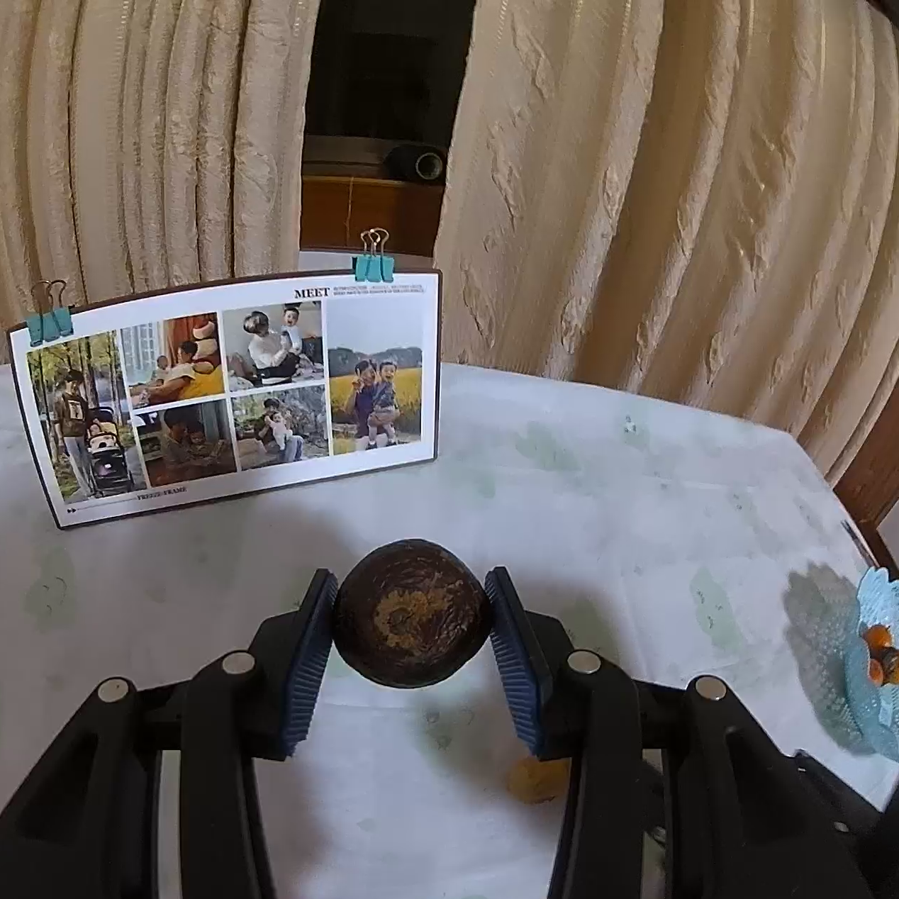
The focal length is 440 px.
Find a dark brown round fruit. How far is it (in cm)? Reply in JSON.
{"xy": [409, 612], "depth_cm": 10.4}
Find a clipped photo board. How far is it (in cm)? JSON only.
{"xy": [232, 398], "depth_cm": 25.3}
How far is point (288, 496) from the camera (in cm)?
28.9
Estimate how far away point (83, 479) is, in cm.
22.8
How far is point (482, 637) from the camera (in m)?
0.11
